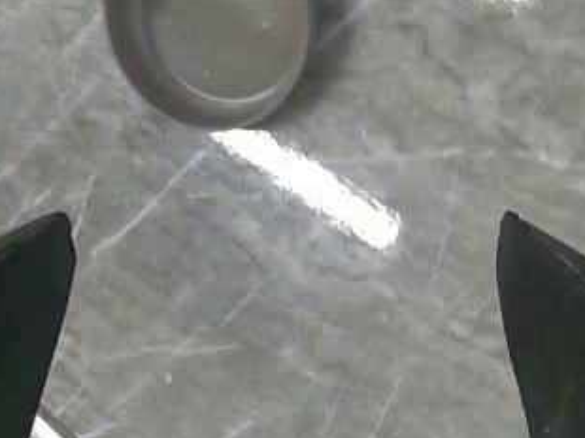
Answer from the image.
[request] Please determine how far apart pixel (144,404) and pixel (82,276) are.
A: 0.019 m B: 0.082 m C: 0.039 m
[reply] B
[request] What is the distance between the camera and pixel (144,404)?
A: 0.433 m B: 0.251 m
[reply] A
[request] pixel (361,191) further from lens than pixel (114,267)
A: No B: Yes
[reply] A
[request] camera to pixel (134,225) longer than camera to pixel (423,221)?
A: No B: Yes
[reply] B
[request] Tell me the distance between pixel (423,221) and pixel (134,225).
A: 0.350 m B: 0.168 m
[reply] B
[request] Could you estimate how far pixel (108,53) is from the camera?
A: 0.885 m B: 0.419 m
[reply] B
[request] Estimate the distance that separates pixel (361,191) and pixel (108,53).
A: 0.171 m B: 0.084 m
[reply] A
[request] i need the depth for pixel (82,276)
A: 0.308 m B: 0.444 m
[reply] B
